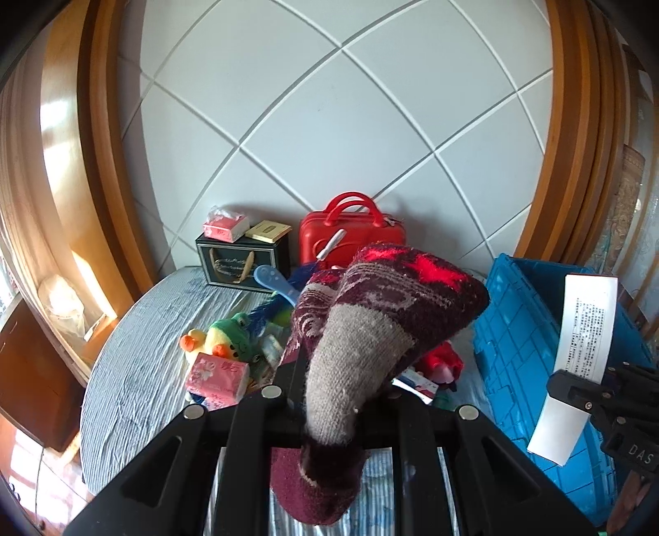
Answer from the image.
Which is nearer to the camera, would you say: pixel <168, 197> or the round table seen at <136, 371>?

the round table seen at <136, 371>

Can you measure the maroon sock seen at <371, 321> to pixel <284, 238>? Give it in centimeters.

roughly 70.2 centimetres

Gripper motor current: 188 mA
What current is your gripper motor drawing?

188 mA

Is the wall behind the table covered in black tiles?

No, the tiles are white

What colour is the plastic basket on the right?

Blue

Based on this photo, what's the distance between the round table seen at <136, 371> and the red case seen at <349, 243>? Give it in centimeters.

roughly 71.2 centimetres

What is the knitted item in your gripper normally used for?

Keeping a foot warm

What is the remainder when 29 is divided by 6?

The remainder is 5.

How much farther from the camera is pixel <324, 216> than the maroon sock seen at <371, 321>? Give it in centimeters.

roughly 60.8 centimetres

